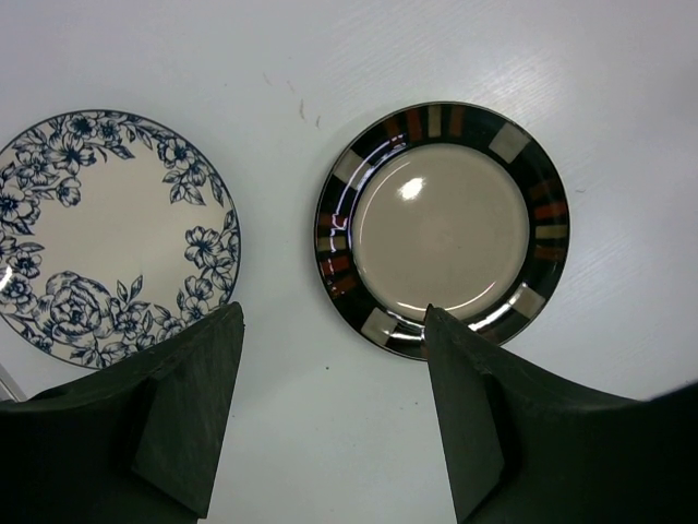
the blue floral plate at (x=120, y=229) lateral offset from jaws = left: 19 centimeters
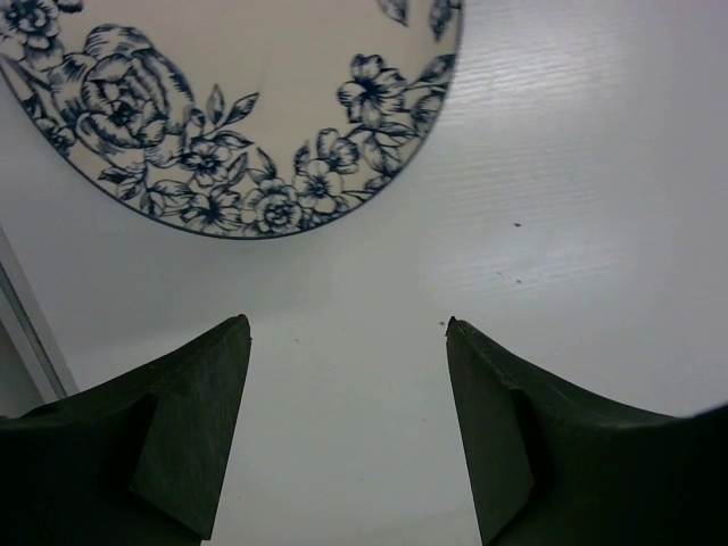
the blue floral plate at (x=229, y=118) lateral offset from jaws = left: 7 centimeters
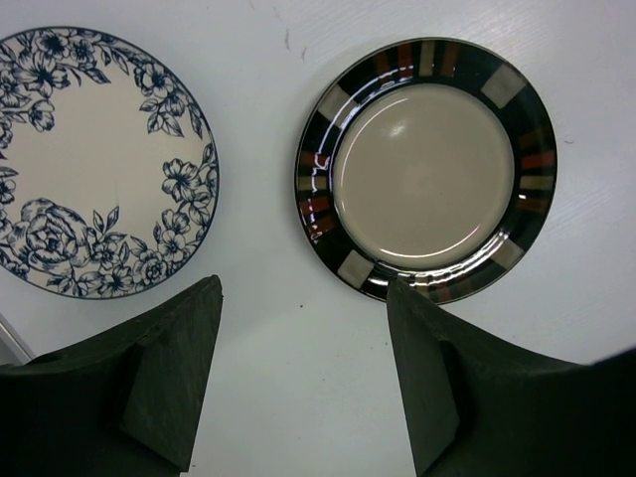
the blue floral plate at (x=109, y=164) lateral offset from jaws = left: 17 centimeters
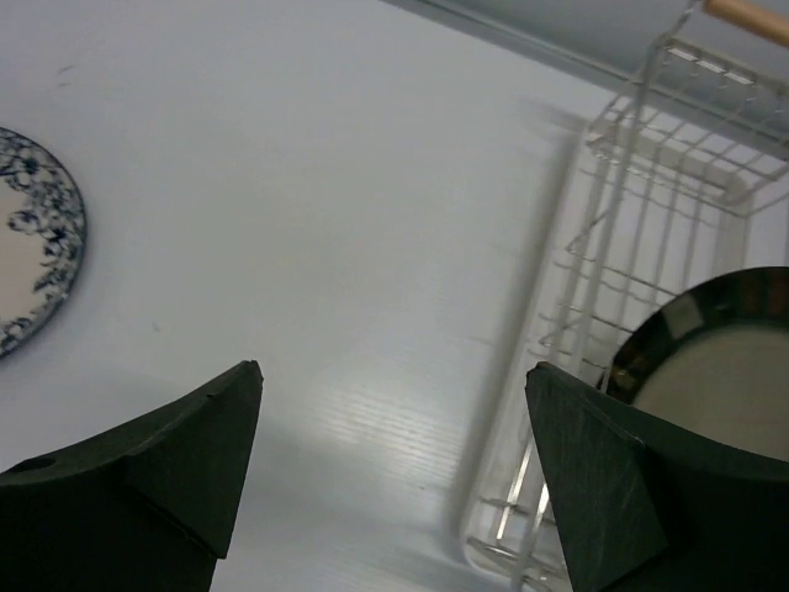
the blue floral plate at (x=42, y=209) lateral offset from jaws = left: 30 centimeters
